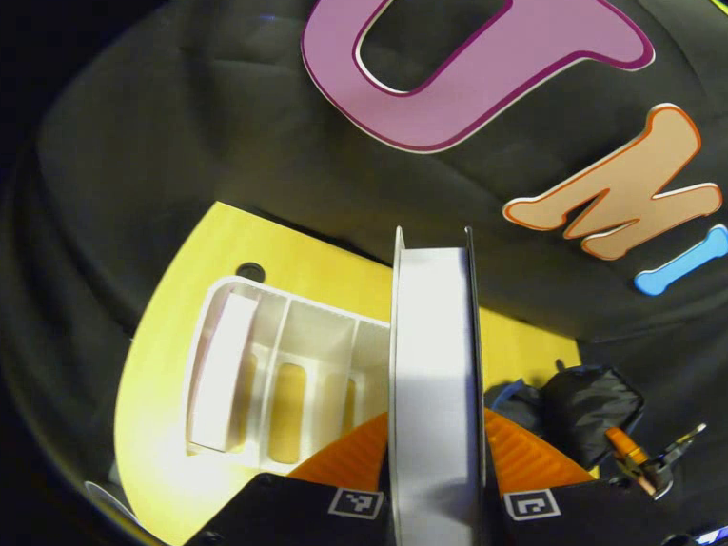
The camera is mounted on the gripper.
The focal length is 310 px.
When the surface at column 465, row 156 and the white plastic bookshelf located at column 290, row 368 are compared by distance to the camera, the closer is the surface at column 465, row 156.
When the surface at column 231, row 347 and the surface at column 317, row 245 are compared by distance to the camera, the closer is the surface at column 231, row 347.
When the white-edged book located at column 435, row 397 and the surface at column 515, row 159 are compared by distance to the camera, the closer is the white-edged book located at column 435, row 397.
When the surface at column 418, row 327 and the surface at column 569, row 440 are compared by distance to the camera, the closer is the surface at column 418, row 327.
